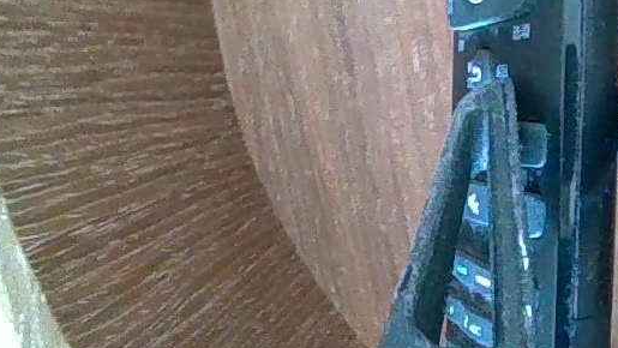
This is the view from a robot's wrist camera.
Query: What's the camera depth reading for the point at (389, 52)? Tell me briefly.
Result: About 23.0 cm from the camera.
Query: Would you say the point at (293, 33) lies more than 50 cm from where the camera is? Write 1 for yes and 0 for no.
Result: 0
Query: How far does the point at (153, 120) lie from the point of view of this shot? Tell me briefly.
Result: Around 20.1 cm.
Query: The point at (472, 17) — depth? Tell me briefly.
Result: Somewhere near 13.9 cm.
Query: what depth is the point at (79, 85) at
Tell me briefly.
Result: Roughly 17.5 cm from the viewpoint.
